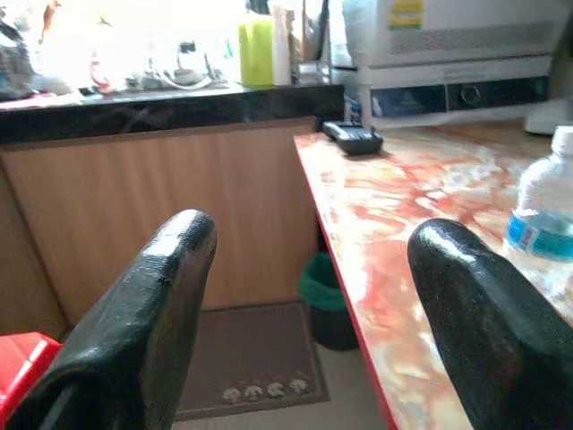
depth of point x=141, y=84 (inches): 57.6
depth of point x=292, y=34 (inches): 42.8
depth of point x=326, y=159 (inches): 27.4
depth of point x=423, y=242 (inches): 3.7
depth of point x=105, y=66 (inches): 56.4
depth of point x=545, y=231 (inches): 10.4
